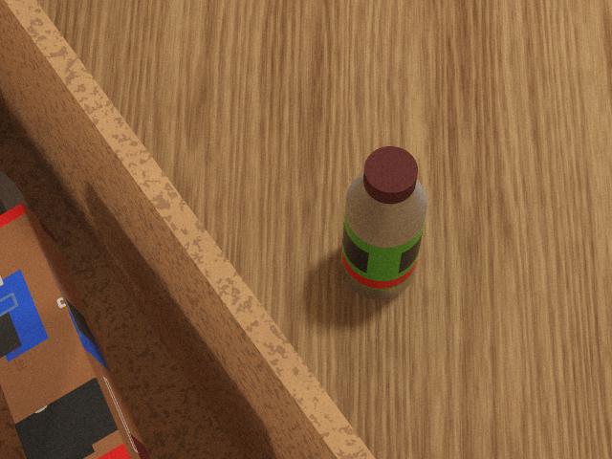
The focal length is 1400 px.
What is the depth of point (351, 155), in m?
0.93
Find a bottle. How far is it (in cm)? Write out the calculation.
Position in the image: (383, 225)
Endpoints: (345, 219), (423, 226)
Size in pixels = sqrt((423 - 345)^2 + (226 - 219)^2) = 78 px
Actual size: about 4.6 cm
Distance = focal length * actual size / size in pixels = 1400 * 4.6 / 78 = 82.6 cm
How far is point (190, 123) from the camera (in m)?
0.94
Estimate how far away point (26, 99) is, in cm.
81.6
